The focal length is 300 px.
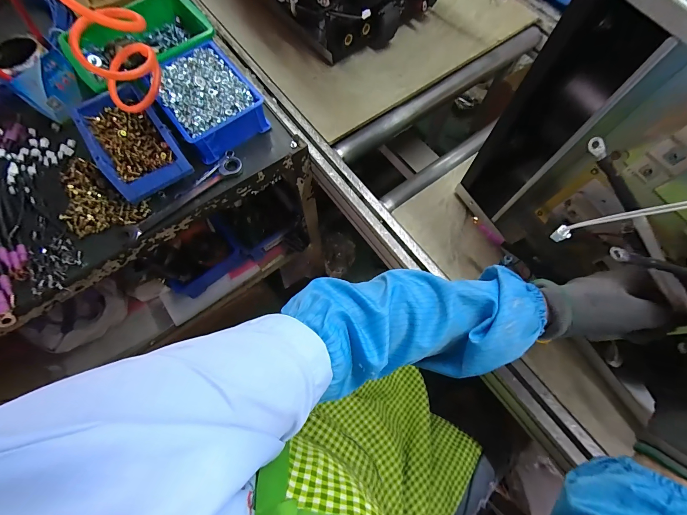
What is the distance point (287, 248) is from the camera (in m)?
0.907

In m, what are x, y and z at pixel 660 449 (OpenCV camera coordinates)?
(0.296, 0.179, 0.276)

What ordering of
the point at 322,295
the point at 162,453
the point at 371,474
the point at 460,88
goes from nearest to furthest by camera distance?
the point at 162,453
the point at 322,295
the point at 371,474
the point at 460,88

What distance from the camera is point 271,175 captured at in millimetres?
548

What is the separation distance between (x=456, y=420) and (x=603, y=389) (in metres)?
0.585

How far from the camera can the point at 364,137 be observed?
59.1 centimetres

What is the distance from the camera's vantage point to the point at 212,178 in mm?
519

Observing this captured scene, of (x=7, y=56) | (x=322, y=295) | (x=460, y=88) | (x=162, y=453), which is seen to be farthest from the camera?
(x=460, y=88)

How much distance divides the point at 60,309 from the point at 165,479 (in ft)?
2.774

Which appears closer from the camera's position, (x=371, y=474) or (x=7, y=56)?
(x=371, y=474)

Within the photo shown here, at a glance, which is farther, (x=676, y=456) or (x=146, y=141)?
(x=146, y=141)

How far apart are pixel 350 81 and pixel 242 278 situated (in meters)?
0.599

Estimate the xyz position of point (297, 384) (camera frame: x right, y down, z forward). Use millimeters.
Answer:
(-33, 90, 209)

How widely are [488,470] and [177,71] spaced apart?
907 millimetres

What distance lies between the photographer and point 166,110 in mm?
495

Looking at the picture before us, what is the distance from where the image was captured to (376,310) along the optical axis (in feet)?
0.889

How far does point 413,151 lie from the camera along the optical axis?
0.820m

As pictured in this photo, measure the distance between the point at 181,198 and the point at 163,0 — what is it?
426 millimetres

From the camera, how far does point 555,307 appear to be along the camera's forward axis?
0.937 ft

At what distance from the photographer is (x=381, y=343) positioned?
0.878ft

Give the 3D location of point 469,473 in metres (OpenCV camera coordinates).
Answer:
(0.220, 0.376, 0.515)

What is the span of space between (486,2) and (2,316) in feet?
3.610

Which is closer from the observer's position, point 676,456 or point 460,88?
point 676,456
